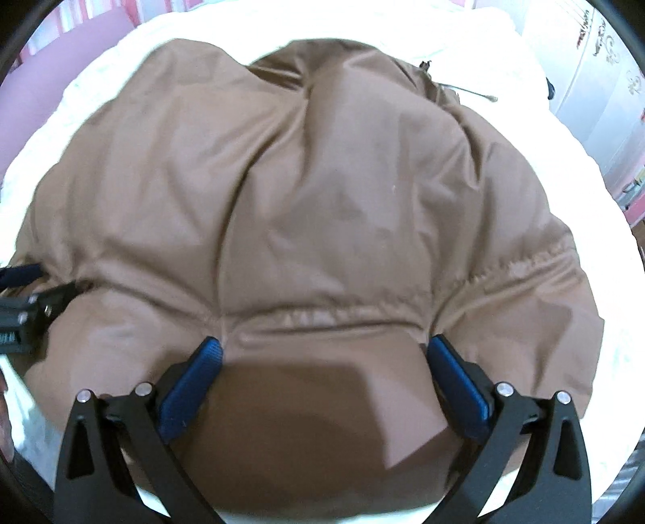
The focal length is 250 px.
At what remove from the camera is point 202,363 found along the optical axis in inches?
3.43

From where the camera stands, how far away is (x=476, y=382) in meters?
0.070

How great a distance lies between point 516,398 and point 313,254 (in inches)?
3.95

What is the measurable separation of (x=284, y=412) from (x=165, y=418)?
0.049m

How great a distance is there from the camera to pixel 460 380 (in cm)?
7.6

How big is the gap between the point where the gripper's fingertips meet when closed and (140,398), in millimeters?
93

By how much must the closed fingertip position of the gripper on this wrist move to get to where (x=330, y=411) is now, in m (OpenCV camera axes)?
(0.003, 0.022, -0.039)

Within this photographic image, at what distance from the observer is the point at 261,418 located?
3.44 inches

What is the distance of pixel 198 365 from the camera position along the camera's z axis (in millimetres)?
83

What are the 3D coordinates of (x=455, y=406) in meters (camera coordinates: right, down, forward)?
(0.052, 0.053, 0.075)

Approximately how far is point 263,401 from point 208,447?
0.108 ft

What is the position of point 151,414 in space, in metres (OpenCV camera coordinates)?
(-0.052, 0.045, 0.055)

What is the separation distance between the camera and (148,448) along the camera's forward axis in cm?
3.9

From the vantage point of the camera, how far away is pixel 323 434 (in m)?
0.082

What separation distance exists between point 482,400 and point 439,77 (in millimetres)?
664

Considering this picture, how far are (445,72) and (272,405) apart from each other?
2.487ft

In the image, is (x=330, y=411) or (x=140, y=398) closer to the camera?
(x=140, y=398)

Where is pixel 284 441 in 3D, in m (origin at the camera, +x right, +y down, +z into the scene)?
(-0.014, 0.068, 0.080)

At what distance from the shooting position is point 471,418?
0.062m

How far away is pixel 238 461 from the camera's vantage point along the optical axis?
72 mm

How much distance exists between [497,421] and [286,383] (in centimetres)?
8.3
